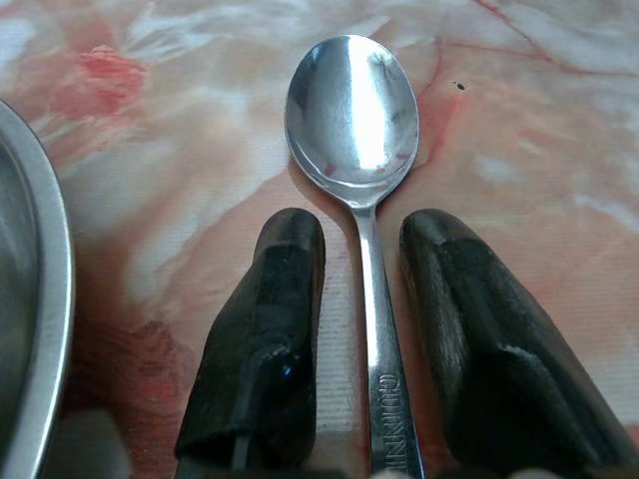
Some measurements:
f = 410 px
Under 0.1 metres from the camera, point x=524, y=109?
No
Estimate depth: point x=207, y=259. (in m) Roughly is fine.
0.11 metres.
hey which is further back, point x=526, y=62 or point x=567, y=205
It would be point x=526, y=62.
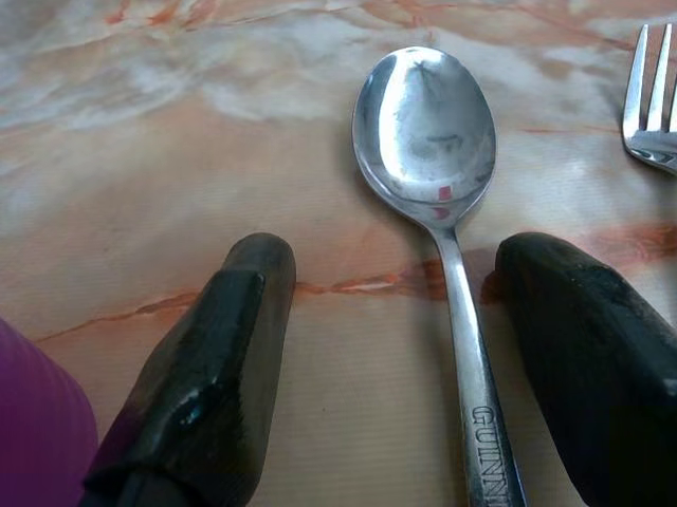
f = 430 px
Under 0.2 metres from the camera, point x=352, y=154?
Yes
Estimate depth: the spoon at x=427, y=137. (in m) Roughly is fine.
0.12 metres.
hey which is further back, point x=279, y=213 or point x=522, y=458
It would be point x=279, y=213.
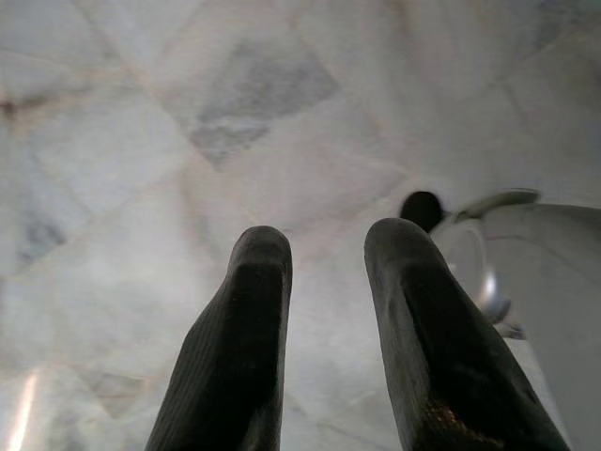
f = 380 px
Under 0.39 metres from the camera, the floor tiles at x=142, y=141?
No
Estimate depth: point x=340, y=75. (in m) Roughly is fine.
0.60 metres.
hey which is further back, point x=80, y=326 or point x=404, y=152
It would be point x=80, y=326.
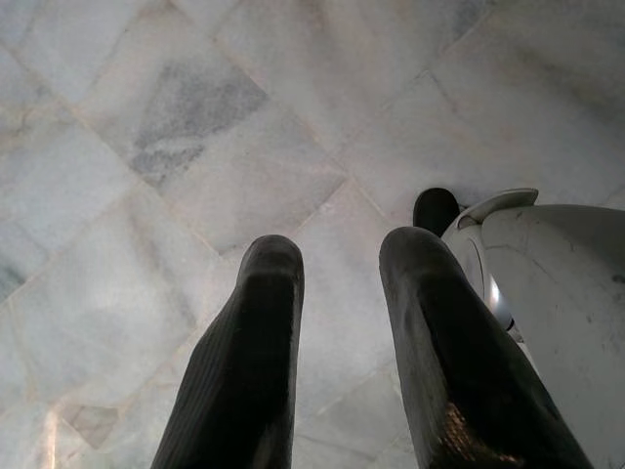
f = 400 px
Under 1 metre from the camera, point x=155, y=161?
Yes
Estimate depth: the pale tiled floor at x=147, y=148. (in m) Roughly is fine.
0.66 metres.
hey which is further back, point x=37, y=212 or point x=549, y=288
It would be point x=37, y=212.
